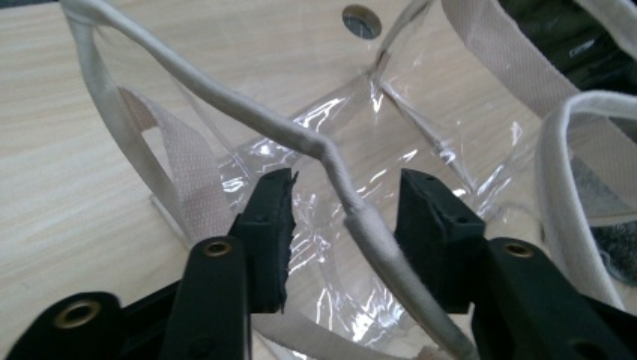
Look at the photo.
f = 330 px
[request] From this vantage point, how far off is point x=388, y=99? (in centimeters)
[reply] 34.2 centimeters.
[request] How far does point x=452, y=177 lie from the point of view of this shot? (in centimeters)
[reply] 33.5 centimeters.
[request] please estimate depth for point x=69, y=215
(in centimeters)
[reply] 21.9 centimeters.
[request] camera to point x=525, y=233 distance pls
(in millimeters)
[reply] 341 millimeters.
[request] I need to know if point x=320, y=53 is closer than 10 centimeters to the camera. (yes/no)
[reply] No.
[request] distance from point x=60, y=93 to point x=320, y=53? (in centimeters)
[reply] 22.6 centimeters.
